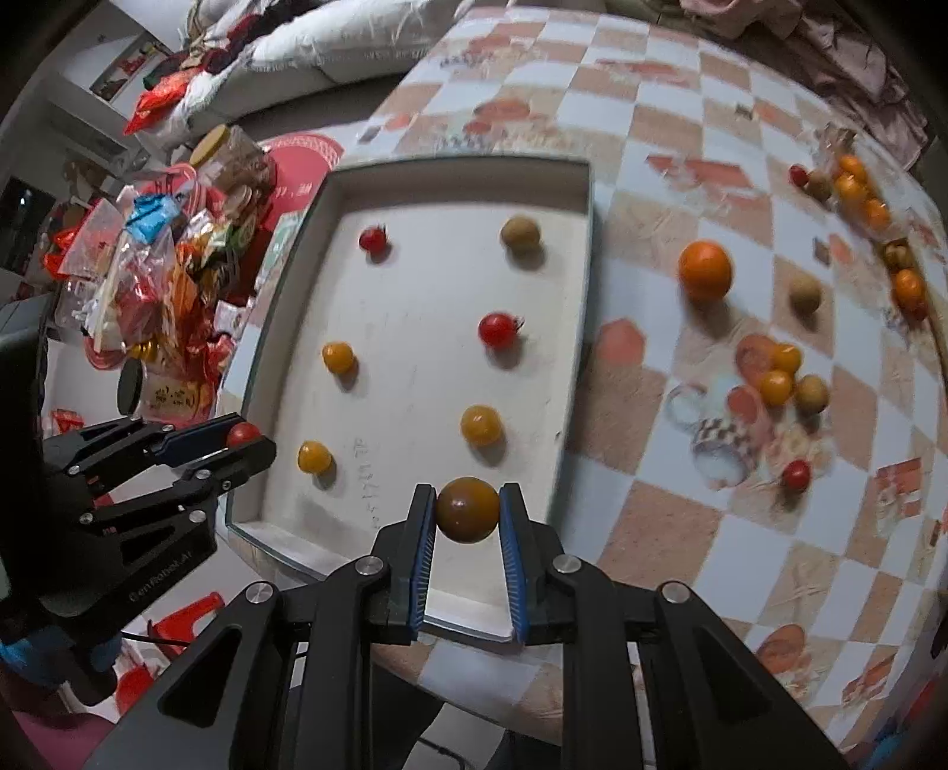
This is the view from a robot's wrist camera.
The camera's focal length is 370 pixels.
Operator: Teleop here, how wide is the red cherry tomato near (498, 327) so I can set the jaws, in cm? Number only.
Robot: 2.1
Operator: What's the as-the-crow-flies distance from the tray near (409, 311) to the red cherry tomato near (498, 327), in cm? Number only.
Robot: 6.9
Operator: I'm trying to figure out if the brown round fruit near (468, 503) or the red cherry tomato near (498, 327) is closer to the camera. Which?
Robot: brown round fruit
